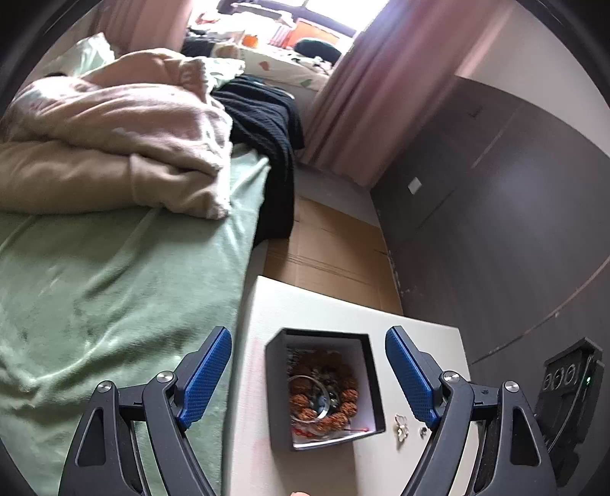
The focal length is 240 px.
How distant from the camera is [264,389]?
218 mm

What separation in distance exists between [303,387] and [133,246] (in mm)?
256

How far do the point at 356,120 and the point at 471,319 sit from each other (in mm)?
1257

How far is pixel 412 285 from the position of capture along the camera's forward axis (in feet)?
3.470

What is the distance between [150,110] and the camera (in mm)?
235

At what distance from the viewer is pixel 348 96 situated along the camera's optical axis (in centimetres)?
110.8

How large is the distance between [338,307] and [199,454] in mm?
260

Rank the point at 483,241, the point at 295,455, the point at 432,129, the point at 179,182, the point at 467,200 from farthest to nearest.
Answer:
the point at 432,129
the point at 467,200
the point at 483,241
the point at 179,182
the point at 295,455

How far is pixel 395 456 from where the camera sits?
21.4cm

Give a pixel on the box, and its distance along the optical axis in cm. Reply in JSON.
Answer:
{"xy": [324, 389], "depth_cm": 21.7}

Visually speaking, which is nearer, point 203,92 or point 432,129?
point 203,92

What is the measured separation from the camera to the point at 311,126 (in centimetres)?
126.6

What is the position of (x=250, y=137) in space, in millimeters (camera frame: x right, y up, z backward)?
(-133, 300, -480)

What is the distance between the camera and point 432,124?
1121mm

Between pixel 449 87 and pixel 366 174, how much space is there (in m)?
0.892

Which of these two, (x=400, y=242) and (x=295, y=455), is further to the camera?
(x=400, y=242)

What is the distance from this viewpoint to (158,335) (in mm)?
195

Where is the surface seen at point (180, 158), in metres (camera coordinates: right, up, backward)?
(-0.177, 0.149, -0.270)
